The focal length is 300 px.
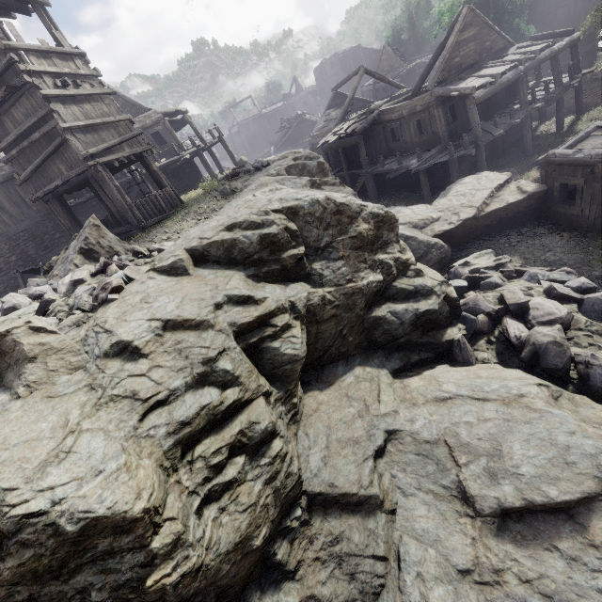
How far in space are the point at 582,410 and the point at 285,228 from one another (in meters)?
7.60

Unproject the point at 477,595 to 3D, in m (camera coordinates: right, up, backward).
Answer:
(2.70, -4.52, -4.61)

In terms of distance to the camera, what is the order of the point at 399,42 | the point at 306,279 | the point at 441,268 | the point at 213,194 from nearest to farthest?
1. the point at 306,279
2. the point at 441,268
3. the point at 213,194
4. the point at 399,42

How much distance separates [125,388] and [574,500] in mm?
7061

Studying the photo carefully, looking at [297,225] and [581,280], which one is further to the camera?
[581,280]

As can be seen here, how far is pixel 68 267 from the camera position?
8.38 metres

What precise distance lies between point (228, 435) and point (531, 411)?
5.97 metres

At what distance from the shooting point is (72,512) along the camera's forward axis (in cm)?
301

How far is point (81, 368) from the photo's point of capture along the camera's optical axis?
14.1 ft

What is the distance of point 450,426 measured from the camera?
6309 mm

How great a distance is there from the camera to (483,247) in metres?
13.6

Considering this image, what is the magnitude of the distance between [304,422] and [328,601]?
2772mm

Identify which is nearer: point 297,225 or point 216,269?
point 216,269

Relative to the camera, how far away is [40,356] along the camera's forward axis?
413cm

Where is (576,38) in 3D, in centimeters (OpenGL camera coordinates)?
(1768, 1690, -1934)

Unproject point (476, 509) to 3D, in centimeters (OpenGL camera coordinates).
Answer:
(303, -360, -521)

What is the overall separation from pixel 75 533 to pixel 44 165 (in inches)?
537

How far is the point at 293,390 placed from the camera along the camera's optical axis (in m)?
6.06

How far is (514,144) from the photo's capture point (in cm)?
2164

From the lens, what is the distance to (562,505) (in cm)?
482

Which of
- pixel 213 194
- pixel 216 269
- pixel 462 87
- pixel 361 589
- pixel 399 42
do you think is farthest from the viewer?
pixel 399 42

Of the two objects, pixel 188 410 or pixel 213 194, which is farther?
pixel 213 194

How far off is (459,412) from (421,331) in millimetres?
2688
